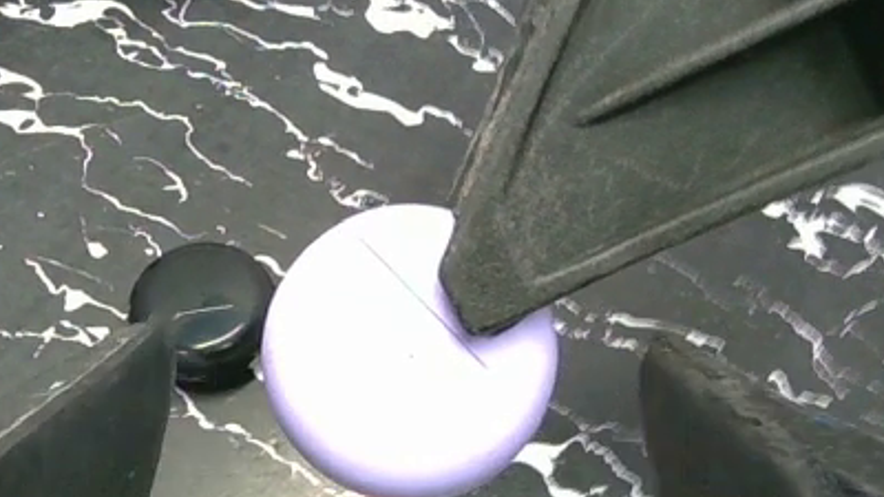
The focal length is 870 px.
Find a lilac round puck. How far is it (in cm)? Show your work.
Location: (409, 409)
Opposite edges: (298, 258), (508, 463)
Apparent size = √((508 - 298)² + (463 - 258)²) = 293 px
True size ≈ 4.8 cm
Depth = focal length × true size / apparent size = 870 × 4.8 / 293 = 14.3 cm
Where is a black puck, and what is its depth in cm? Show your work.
Location: (202, 292)
Opposite edges: (179, 383), (215, 244)
Apparent size = √((215 - 179)² + (383 - 244)²) = 144 px
True size ≈ 4.8 cm
Depth = focal length × true size / apparent size = 870 × 4.8 / 144 = 29.0 cm
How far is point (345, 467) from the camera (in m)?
0.136
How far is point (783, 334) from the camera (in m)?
0.331
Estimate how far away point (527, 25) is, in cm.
16.3
